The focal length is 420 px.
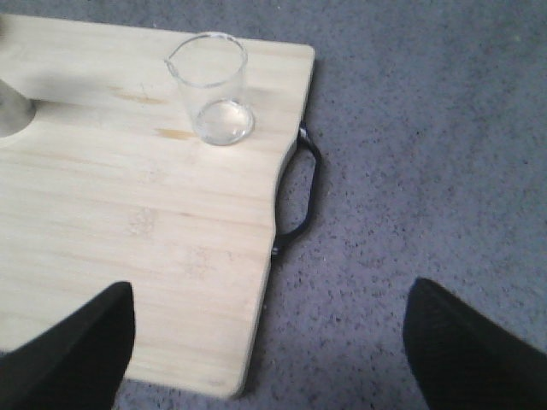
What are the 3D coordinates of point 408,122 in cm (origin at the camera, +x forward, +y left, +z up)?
(32.6, -10.2, 5.7)

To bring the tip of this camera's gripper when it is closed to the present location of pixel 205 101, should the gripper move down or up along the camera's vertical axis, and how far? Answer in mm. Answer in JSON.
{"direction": "up", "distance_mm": 92}

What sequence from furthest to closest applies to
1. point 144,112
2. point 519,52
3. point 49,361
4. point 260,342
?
point 519,52, point 144,112, point 260,342, point 49,361

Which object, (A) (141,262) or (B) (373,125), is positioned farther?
(B) (373,125)

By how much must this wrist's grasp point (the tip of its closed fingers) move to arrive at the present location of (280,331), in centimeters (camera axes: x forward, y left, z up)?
(12.8, -0.2, -4.8)

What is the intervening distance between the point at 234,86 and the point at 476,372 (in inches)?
8.62

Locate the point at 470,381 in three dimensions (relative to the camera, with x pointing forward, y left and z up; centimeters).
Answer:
(8.4, -3.9, -3.7)

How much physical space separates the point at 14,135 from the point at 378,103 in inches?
10.93

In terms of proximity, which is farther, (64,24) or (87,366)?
(64,24)

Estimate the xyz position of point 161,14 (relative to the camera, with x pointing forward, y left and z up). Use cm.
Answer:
(40.8, 11.1, 17.5)

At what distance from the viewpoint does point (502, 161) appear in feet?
0.998

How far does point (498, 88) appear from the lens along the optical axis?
342mm

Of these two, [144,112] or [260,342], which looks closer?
[260,342]

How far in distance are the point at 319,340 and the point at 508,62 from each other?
0.286m

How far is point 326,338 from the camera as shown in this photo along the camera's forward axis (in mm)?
242

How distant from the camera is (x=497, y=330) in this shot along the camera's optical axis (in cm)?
8.7

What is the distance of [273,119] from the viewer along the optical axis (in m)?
0.310

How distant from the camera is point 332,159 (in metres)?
0.310

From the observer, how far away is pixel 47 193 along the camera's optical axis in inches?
11.08

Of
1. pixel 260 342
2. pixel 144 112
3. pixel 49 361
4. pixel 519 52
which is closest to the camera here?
pixel 49 361

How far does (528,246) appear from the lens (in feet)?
0.881

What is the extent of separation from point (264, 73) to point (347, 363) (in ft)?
0.730

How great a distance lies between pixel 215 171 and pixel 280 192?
4.8cm

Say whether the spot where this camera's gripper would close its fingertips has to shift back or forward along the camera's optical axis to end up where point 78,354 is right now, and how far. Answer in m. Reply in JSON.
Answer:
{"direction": "back", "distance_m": 0.035}

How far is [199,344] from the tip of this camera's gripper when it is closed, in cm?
12.5

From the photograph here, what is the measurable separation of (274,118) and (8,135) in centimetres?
19.6

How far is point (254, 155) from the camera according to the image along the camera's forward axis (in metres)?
0.293
